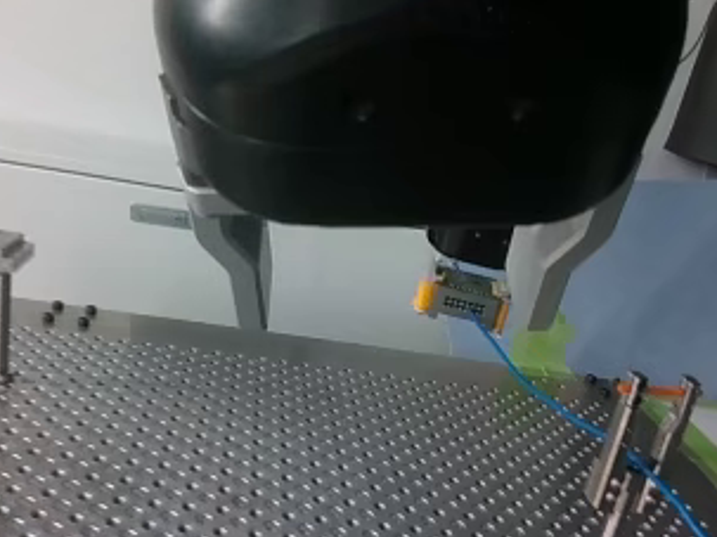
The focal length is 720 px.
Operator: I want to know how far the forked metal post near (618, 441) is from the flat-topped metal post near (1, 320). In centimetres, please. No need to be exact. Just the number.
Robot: 41
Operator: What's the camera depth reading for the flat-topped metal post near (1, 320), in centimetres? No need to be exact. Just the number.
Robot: 50
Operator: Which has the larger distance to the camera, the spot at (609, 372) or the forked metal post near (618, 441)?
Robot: spot at (609, 372)
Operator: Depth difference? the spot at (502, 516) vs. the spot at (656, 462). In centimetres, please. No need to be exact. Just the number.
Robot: 16
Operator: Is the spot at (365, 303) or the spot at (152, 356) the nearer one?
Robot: spot at (152, 356)
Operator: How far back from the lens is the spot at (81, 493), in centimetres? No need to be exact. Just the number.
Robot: 41
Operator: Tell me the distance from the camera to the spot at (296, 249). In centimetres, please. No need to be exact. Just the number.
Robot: 114
